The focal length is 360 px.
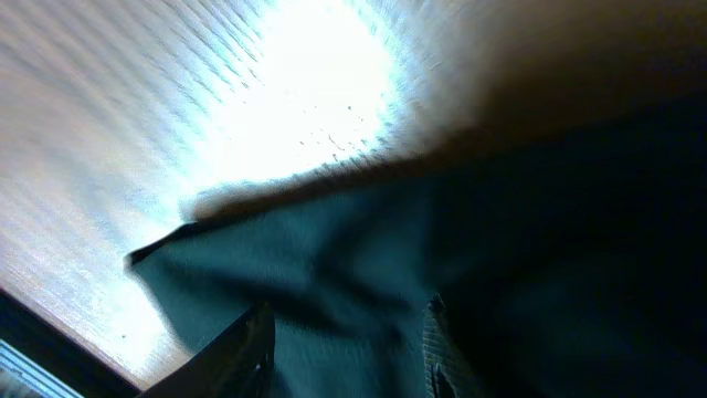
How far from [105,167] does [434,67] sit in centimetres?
12.1

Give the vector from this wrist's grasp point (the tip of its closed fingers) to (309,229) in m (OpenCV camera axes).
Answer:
(-0.012, -0.025, 0.014)

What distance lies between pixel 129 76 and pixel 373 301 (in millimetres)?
100

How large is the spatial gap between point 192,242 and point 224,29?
0.079 metres

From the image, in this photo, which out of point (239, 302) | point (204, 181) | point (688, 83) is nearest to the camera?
point (688, 83)

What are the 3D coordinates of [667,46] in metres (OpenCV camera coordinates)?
(0.055, -0.026, 0.062)

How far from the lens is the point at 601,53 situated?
0.214ft

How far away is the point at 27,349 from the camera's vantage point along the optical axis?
9.12 inches

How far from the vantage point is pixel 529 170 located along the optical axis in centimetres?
7.9

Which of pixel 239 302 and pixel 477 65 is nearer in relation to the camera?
pixel 477 65

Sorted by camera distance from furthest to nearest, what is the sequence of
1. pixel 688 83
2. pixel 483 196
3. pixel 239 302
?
pixel 239 302 → pixel 483 196 → pixel 688 83

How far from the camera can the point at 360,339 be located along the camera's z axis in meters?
0.127

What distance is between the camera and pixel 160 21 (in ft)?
0.298

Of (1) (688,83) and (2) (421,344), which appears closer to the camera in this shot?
(1) (688,83)

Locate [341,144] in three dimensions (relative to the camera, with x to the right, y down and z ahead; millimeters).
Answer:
(-2, -14, 93)

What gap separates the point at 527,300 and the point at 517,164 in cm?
3.8

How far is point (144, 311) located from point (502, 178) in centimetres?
18.4

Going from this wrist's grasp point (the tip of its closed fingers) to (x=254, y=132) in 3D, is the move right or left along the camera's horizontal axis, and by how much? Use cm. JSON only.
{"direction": "left", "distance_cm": 2.6}

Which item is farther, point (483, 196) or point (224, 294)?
point (224, 294)

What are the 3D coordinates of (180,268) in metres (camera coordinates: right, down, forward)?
(-0.068, 0.028, 0.142)

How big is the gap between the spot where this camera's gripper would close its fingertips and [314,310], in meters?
0.035

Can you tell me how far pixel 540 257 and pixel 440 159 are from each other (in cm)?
3.4

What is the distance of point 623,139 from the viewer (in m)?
0.070

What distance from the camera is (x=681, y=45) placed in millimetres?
61

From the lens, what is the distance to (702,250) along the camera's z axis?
7.5 cm

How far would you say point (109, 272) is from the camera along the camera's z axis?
173 millimetres

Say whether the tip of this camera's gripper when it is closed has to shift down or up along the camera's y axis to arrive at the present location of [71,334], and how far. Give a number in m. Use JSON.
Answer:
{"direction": "down", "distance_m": 0.056}
